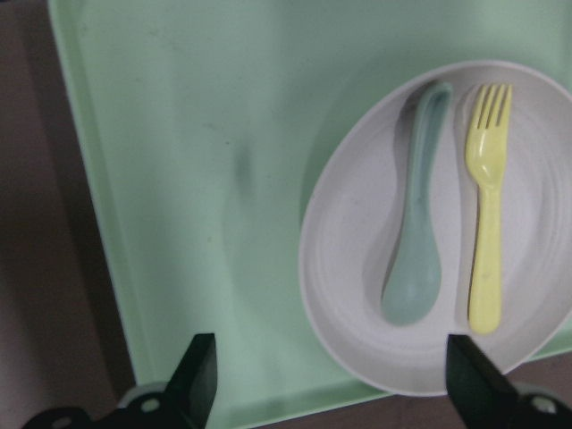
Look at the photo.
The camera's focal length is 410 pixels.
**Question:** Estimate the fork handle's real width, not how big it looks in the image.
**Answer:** 1.6 centimetres

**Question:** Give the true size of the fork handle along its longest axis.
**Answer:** 9.6 centimetres

